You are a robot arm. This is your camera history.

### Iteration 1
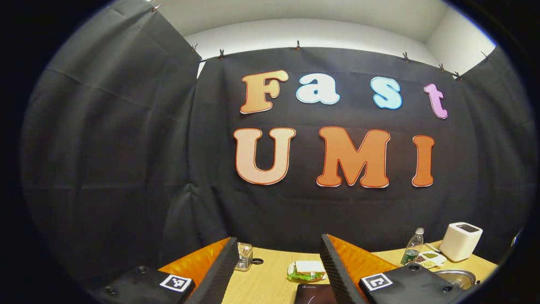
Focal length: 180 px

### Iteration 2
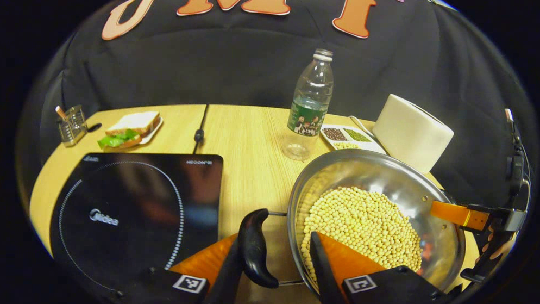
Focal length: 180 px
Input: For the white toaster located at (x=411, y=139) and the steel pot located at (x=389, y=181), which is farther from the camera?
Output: The white toaster, it's more distant.
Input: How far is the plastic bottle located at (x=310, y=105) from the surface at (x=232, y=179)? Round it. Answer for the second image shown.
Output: Looks like 16 centimeters.
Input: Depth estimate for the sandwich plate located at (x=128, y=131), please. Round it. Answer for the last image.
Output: Maybe 26 centimeters.
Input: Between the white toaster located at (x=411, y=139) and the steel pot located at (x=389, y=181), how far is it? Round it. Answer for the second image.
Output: Straight line: 15 centimeters.
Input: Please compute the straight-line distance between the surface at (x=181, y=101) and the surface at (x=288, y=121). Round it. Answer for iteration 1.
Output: The distance is about 60 centimeters.
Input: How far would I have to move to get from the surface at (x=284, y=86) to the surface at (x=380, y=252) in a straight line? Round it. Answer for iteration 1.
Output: Straight line: 106 centimeters.
